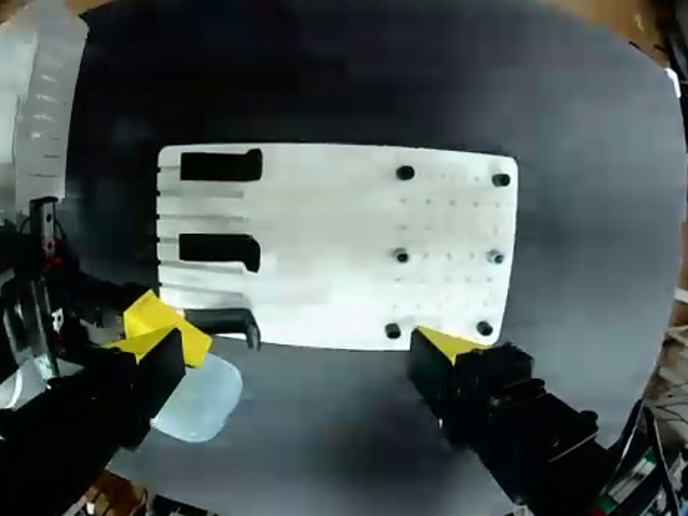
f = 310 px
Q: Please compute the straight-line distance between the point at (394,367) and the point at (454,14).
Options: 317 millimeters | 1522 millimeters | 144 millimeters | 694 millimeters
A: 317 millimeters
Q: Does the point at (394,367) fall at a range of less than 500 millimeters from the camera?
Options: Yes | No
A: Yes
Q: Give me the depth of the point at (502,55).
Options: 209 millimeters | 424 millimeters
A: 209 millimeters
